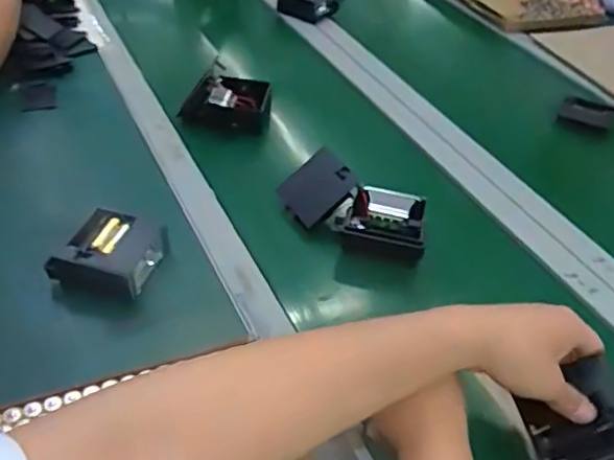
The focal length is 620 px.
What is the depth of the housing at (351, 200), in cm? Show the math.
Opposite edges: (284, 180), (424, 251)
Physical size ≈ 18.2 cm
Size in the image = √((424 - 284)² + (251 - 180)²) = 157 px
Depth = focal length × physical size / size in the image = 620 × 18.2 / 157 = 71.9 cm
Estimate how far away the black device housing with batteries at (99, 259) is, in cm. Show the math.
Opposite edges: (48, 258), (147, 280)
Physical size ≈ 10.3 cm
Size in the image = √((147 - 48)² + (280 - 258)²) = 101 px
Depth = focal length × physical size / size in the image = 620 × 10.3 / 101 = 63.2 cm
